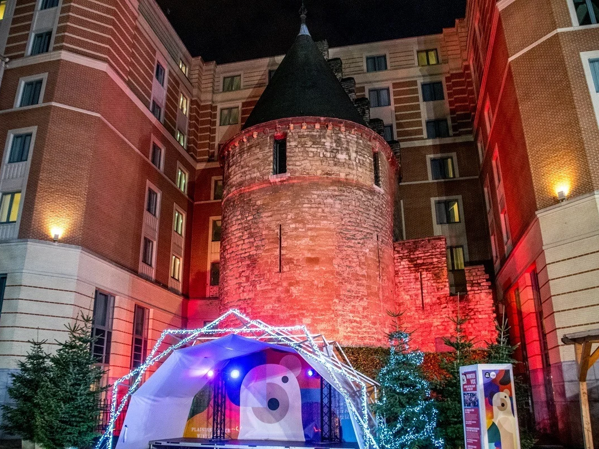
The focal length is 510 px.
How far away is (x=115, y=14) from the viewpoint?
22.0m

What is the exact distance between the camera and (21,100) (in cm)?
2025

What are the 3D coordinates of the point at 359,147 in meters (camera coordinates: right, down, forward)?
(2.35, -3.03, 20.20)

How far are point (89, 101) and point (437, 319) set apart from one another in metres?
16.4

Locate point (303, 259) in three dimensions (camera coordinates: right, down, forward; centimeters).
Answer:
(16, 125, 1821)

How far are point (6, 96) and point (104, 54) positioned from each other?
428 centimetres

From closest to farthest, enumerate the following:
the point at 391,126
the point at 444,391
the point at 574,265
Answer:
the point at 444,391
the point at 574,265
the point at 391,126

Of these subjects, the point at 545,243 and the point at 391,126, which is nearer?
the point at 545,243

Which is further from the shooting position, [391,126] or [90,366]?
[391,126]

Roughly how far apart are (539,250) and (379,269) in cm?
583

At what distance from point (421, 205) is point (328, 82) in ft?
28.3

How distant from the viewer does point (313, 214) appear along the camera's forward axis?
18.8 meters

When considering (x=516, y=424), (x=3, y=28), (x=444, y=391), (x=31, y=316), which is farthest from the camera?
(x=3, y=28)

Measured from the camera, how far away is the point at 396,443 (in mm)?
11330

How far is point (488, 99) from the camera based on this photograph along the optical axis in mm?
22106

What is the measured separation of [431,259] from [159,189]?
13269 millimetres

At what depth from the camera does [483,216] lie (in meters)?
25.6

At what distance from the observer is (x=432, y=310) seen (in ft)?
68.7

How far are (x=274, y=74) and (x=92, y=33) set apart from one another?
7958 mm

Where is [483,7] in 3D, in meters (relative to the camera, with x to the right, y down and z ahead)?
(7.81, -9.24, 21.79)

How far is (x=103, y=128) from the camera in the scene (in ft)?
66.6

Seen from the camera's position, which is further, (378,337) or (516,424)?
(378,337)

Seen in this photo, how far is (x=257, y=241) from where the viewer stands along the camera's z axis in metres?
19.1
